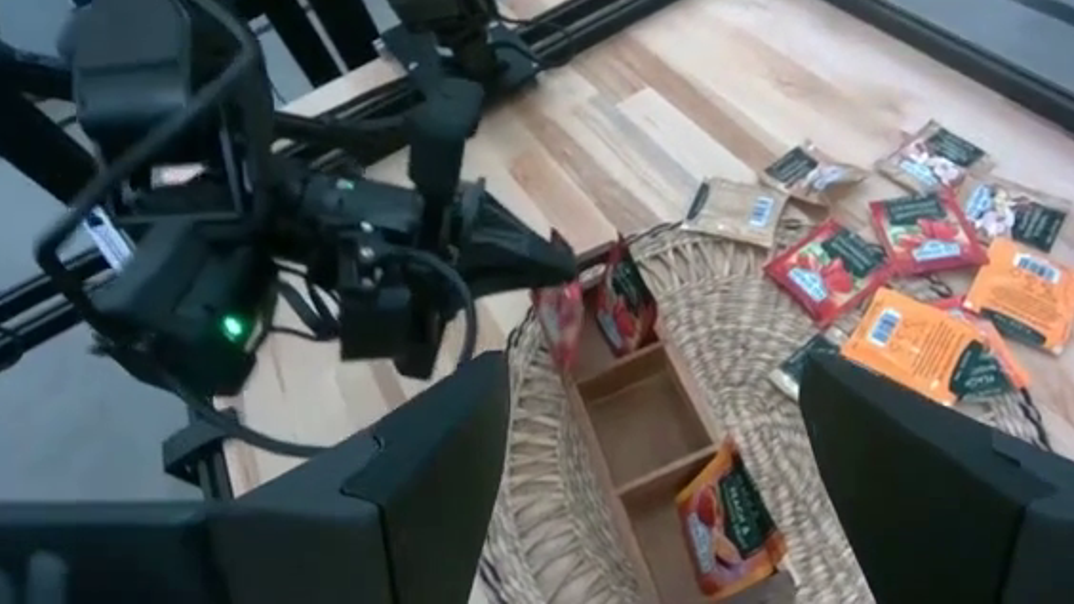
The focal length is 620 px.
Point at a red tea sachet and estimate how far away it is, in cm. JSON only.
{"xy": [625, 311], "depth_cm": 42.5}
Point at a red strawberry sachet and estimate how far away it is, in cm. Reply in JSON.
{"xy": [926, 233], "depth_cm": 47.6}
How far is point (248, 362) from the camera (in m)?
0.30
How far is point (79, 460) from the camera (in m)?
1.48
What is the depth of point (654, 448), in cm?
41.2
